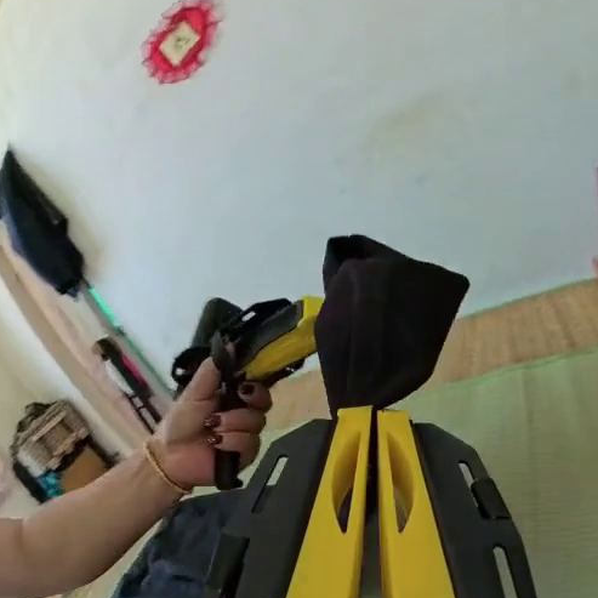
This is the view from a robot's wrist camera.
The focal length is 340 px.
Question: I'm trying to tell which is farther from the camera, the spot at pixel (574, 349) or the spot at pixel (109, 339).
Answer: spot at pixel (109, 339)

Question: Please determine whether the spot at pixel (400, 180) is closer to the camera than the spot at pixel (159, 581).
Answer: no

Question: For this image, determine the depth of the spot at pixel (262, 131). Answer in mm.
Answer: 914

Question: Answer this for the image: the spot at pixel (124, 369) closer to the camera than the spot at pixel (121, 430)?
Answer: yes

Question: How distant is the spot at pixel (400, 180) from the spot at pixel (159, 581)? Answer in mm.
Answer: 1087

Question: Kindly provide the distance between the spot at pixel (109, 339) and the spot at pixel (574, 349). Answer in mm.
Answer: 1828

